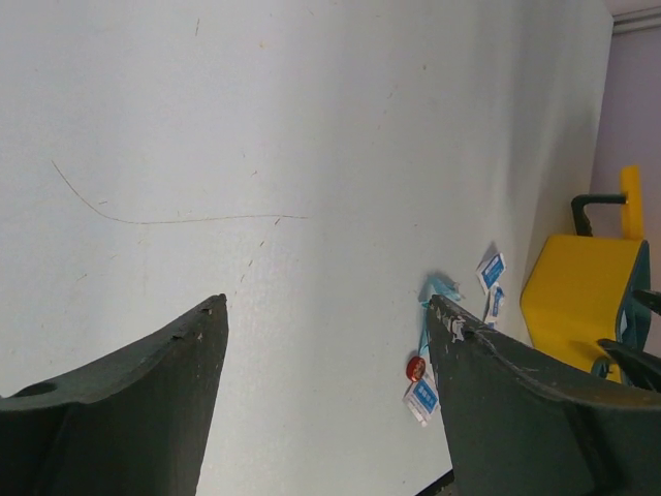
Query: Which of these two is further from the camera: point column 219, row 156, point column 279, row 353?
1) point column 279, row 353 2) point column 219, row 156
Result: 1)
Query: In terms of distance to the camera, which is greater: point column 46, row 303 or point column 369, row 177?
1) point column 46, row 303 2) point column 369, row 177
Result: 2)
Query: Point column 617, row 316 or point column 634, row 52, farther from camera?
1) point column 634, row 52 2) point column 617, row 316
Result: 1)
